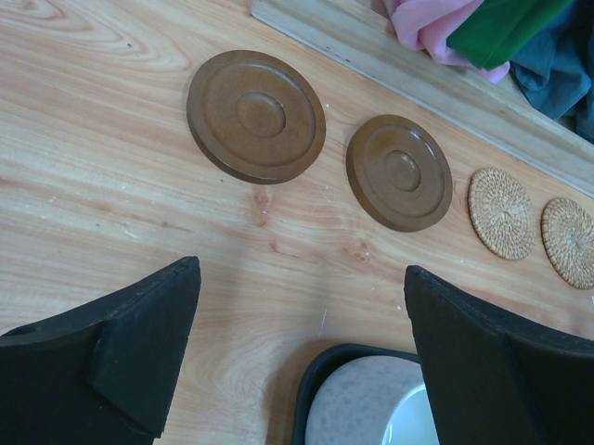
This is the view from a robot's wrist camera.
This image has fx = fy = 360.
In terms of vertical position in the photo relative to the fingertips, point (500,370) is further down.
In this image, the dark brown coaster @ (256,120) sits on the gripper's left.
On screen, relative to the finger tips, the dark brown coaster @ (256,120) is higher.
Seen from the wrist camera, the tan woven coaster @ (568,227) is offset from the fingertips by 30.3 cm to the right.
